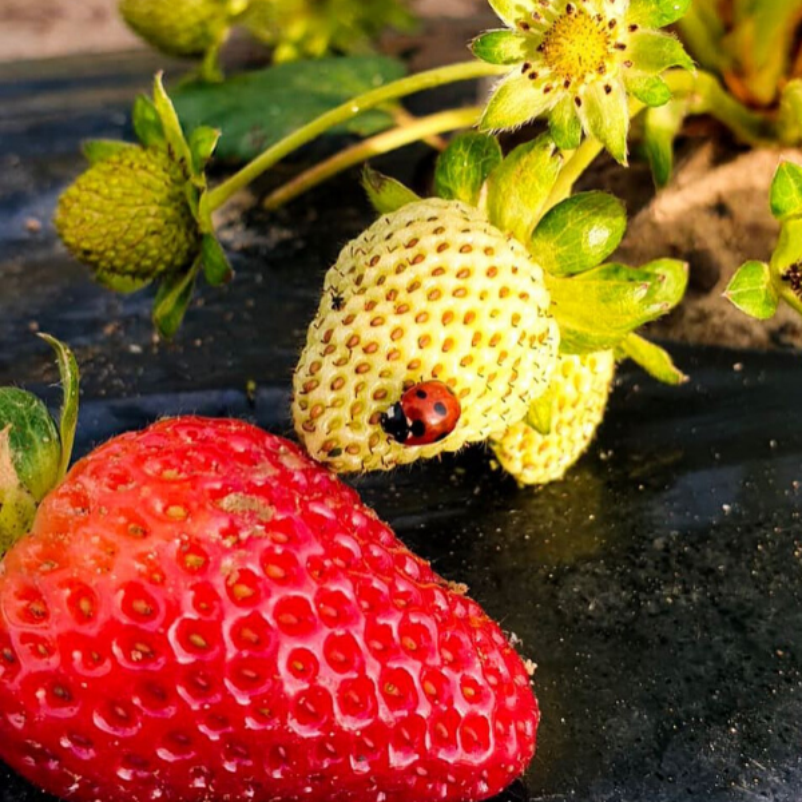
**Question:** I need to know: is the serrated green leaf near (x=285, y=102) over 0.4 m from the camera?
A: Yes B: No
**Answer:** B

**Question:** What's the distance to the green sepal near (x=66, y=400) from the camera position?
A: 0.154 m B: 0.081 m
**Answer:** A

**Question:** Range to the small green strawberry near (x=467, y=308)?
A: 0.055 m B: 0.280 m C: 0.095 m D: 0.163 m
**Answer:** D

